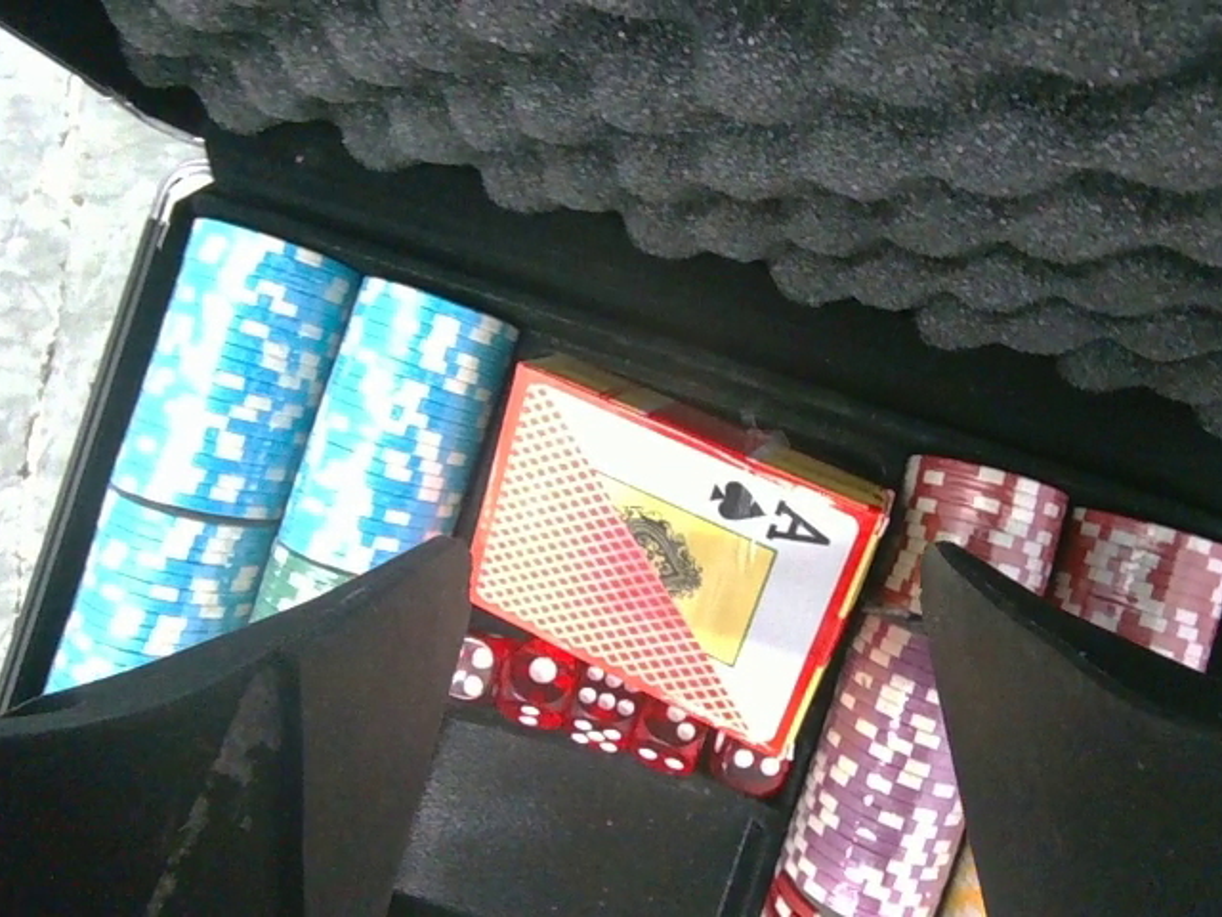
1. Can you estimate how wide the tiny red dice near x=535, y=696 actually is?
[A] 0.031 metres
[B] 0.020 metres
B
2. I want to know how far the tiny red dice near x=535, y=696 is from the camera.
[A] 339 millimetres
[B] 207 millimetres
B
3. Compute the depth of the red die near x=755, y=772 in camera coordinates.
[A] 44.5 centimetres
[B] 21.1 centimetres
B
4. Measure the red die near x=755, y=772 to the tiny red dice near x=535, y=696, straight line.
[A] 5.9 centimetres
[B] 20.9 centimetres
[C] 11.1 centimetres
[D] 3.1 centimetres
A
